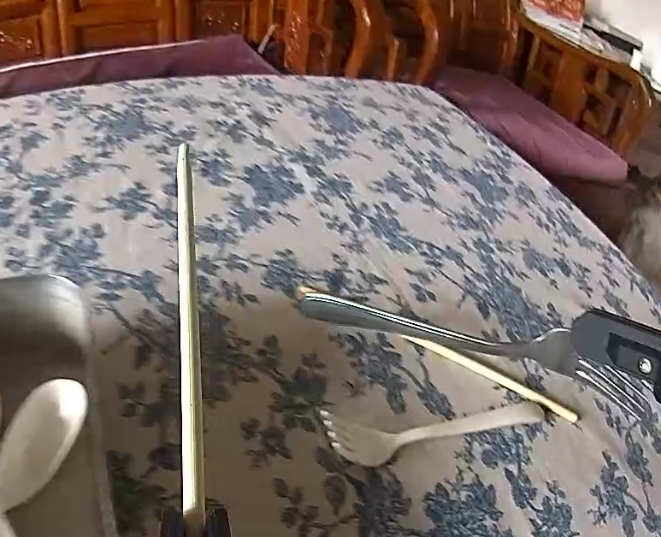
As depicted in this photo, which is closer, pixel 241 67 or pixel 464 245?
pixel 464 245

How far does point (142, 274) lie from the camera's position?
0.31 metres

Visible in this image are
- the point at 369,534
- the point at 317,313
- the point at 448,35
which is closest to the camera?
the point at 369,534

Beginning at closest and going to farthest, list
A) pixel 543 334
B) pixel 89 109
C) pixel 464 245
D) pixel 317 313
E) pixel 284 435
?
pixel 284 435 < pixel 317 313 < pixel 543 334 < pixel 464 245 < pixel 89 109

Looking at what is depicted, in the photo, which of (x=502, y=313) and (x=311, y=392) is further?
(x=502, y=313)

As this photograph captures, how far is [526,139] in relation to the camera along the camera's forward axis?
3.247ft

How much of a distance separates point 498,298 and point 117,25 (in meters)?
1.09

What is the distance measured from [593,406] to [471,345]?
9.6cm

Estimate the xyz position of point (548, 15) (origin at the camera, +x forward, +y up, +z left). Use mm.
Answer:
(1502, 860, -760)

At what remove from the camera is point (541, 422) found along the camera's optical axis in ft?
0.96

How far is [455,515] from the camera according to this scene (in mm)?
230

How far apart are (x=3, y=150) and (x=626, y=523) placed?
57.3 cm

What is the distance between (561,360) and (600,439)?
64 mm

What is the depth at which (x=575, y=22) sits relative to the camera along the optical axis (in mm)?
1529

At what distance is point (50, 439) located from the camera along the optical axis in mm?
193

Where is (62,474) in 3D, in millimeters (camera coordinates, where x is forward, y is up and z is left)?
(196, -88, 116)

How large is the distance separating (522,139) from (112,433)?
38.11 inches

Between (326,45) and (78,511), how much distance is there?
0.88 metres

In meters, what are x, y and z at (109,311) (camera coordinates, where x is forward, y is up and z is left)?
(0.283, -0.022, 0.127)

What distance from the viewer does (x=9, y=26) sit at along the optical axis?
95.9cm

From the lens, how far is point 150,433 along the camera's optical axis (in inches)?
8.94

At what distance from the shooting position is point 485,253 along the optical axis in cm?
42.1

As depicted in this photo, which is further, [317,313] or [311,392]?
[317,313]
